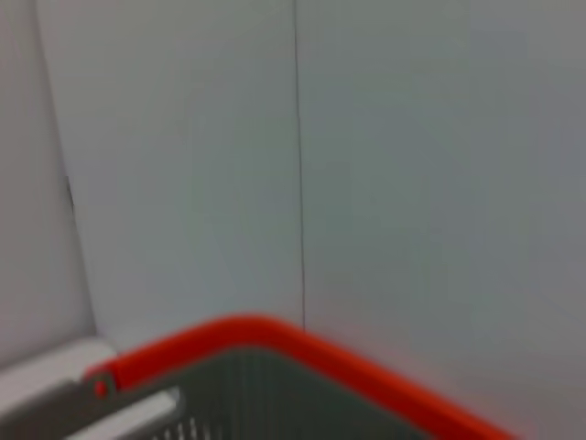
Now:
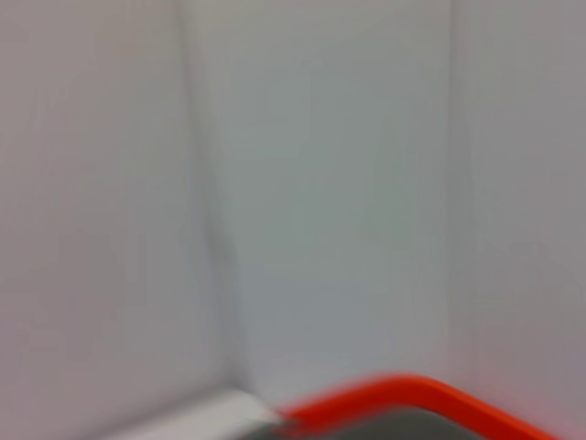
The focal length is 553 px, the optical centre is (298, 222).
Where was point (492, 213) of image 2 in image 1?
[327, 134]
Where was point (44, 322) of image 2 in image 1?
out of view
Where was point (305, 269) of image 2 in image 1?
[146, 203]
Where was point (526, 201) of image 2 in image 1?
[360, 119]
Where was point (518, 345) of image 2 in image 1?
[356, 273]
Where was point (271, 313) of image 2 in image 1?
[116, 253]
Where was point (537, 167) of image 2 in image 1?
[368, 80]
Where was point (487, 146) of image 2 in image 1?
[320, 57]
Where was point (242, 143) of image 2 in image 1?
[64, 56]
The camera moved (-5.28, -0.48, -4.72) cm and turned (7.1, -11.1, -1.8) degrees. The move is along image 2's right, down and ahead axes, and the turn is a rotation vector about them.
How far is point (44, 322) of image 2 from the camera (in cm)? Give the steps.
Same point in image 1: out of view, so can't triangulate
Estimated depth: about 67.8 cm
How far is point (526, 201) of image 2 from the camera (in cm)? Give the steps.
Same point in image 1: (360, 119)
Lens distortion: small
With the camera's turn undone = (360, 119) rotated by (-7.1, 11.1, 1.8) degrees = (473, 190)
Parallax in x = 473 - 526 = -53 px
Pixels from centre = 473 - 298 = 175 px
Depth = (focal length * move right - pixels from centre * move ahead) / parallax = (553 * (-5.28) - 175 * (-4.72)) / (-53) = (-2919.84 - (-826)) / (-53) = -2093.84 / (-53) = 39.5 cm
